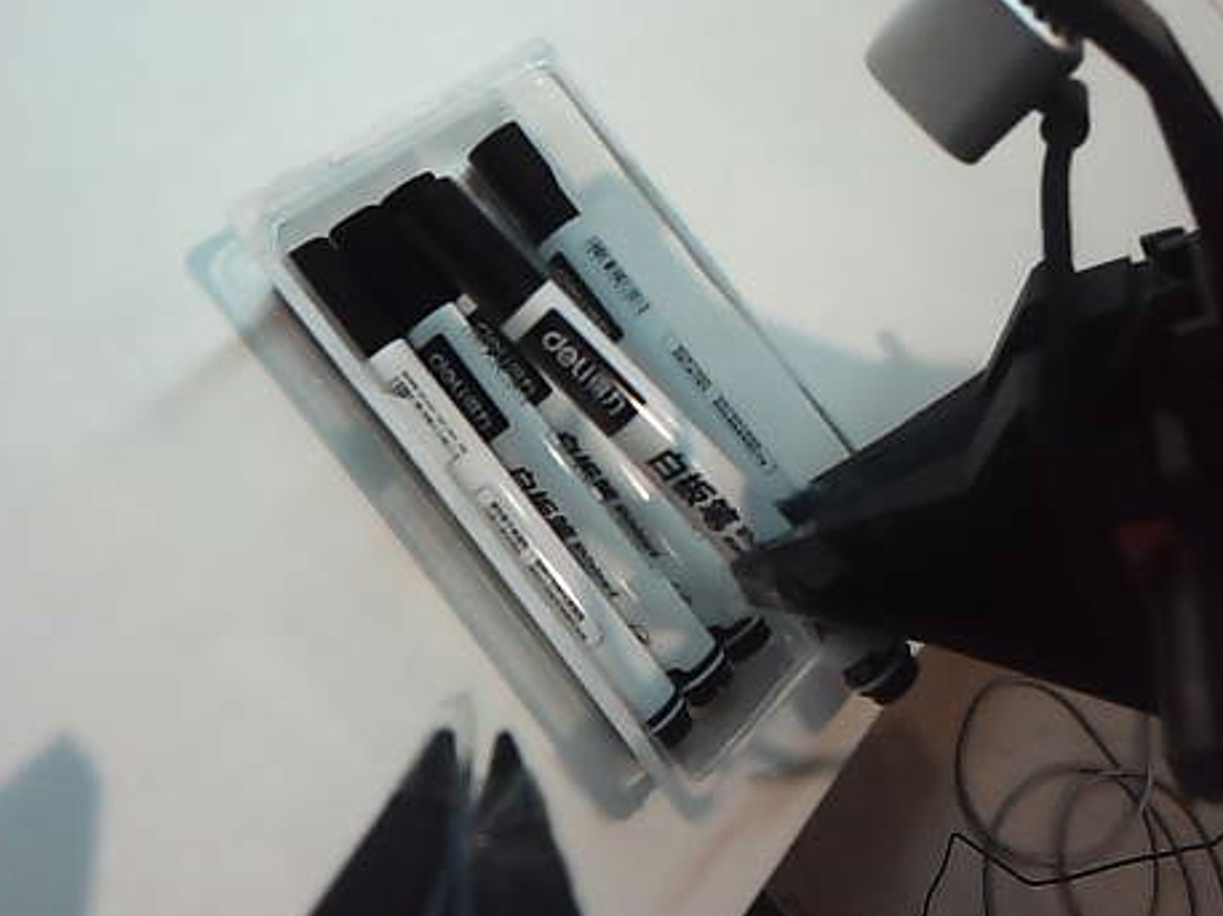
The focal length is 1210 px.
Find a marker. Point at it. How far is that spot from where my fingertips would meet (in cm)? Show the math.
Where the fingertips would meet: pixel (467, 783), depth: about 9.5 cm
Marker: pixel (572, 599), depth: about 27.6 cm
Forward = object depth - fingertip depth = 27.6 - 9.5 = 18.1 cm
Right of the fingertips: about 0.6 cm
Down from the fingertips: about 3.1 cm
Straight-line distance = sqrt(forward^2 + right^2 + down^2) = sqrt(18.1^2 + 0.6^2 + 3.1^2) = 18.4 cm
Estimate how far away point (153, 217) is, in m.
0.284
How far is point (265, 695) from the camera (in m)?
0.255
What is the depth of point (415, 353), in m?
0.283
